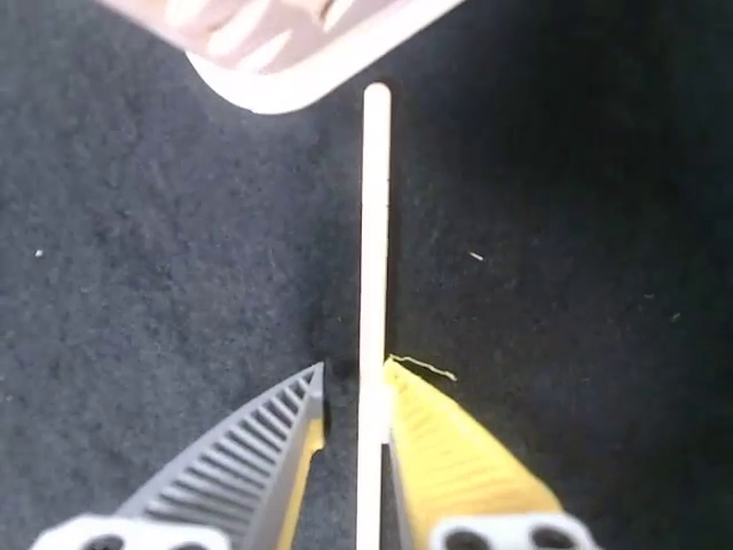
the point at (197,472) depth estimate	3.4 in
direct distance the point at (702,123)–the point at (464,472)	3.5 in
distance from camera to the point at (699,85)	4.3 in
